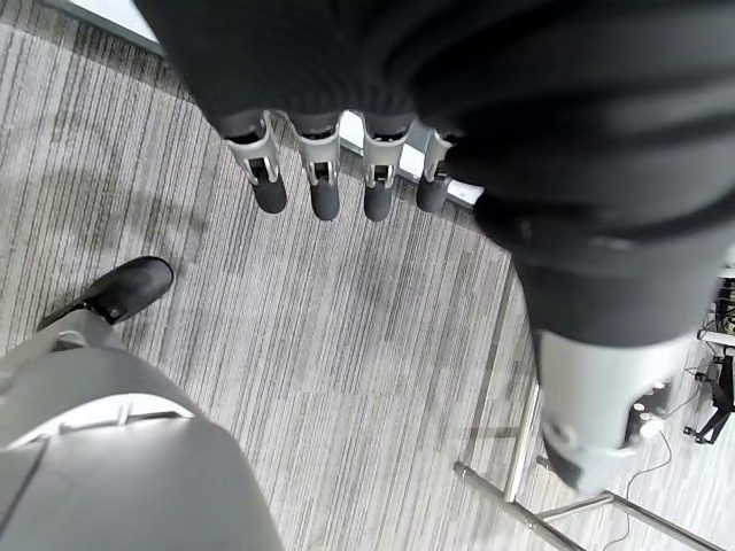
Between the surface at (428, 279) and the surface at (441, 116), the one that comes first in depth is the surface at (441, 116).
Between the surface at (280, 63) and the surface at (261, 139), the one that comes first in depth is the surface at (280, 63).
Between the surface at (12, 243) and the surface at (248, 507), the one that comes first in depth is the surface at (248, 507).
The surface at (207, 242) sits 56.5 cm from the camera.
